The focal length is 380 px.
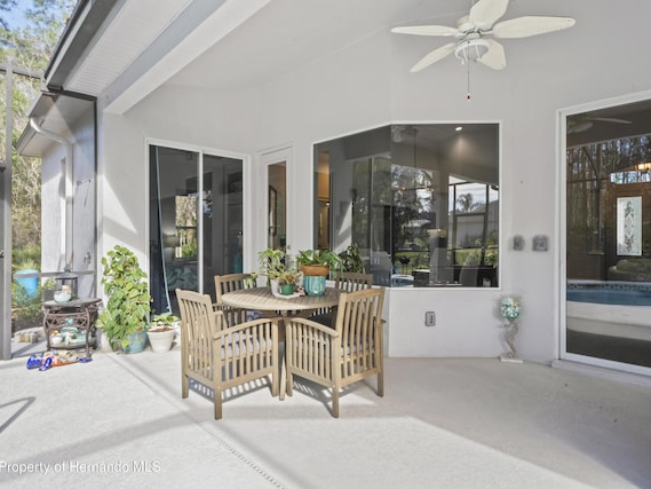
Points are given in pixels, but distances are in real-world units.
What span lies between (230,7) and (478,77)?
2808 mm

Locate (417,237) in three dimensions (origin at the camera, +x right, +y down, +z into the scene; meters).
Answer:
(1.01, -0.08, 4.26)

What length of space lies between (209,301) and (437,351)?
103 inches

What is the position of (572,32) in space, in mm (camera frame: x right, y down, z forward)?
(2394, -2053, 3763)

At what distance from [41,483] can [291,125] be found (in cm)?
454

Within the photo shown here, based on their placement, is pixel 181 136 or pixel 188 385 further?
pixel 181 136

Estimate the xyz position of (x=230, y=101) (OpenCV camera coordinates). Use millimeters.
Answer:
(-1370, -2061, 5493)

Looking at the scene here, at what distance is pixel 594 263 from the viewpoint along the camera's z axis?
3767mm

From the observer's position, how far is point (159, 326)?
174 inches

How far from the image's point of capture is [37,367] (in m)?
3.71

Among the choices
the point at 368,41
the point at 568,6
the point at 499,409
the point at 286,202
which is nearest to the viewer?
the point at 499,409

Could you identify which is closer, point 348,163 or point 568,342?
point 568,342

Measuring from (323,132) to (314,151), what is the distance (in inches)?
11.4

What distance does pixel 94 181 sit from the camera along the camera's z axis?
4331 millimetres

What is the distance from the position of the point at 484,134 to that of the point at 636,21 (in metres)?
1.49

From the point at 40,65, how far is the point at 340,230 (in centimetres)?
431

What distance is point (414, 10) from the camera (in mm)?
3917

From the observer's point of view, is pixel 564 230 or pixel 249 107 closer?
pixel 564 230

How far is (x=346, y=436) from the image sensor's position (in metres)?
2.45

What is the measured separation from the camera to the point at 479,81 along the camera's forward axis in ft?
13.6

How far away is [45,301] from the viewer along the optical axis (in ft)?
14.0

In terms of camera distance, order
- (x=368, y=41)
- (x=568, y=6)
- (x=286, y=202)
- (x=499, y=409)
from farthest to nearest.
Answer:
(x=286, y=202) > (x=368, y=41) > (x=568, y=6) > (x=499, y=409)

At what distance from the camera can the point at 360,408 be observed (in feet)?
9.43
